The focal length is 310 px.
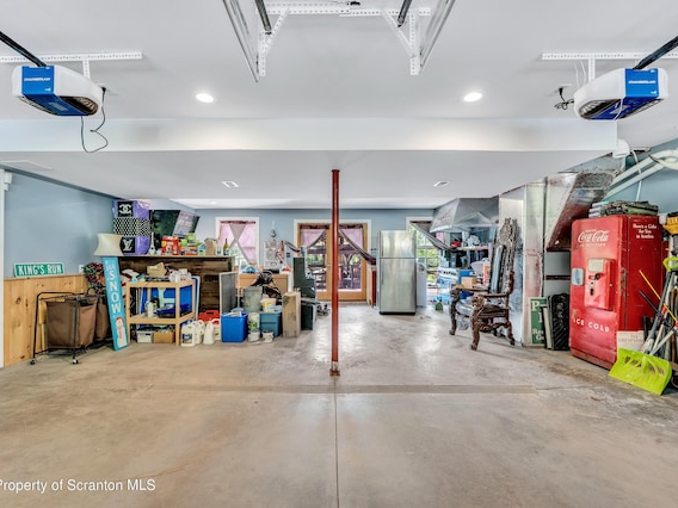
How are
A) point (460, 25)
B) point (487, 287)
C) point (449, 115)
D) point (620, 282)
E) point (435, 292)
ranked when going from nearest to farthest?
point (460, 25)
point (449, 115)
point (620, 282)
point (487, 287)
point (435, 292)

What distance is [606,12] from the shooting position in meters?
1.77

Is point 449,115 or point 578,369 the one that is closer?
point 449,115

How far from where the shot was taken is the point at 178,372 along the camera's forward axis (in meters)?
3.40

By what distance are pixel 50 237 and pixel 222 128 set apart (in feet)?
10.3

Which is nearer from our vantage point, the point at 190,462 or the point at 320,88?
the point at 190,462

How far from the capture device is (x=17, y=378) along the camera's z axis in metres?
3.16

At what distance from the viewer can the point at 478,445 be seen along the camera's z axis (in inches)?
87.4

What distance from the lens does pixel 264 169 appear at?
376 cm

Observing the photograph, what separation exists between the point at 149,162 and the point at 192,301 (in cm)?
244

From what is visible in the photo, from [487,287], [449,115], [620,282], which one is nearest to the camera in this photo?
[449,115]

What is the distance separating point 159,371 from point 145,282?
1768 millimetres

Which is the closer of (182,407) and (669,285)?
(182,407)

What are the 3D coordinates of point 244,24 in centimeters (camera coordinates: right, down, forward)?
(-52, -126, 168)

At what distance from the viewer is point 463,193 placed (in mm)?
5327

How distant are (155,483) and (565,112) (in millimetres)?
4289

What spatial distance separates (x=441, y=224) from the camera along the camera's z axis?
7.44 meters

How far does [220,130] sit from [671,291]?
5.02 meters

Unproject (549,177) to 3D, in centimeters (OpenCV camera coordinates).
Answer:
(296, -109, 450)

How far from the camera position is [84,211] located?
467 centimetres

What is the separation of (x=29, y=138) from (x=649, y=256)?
22.0 ft

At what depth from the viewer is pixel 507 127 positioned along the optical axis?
10.2 feet

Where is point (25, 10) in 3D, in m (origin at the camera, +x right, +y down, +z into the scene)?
(-1.70, -1.32, 1.63)
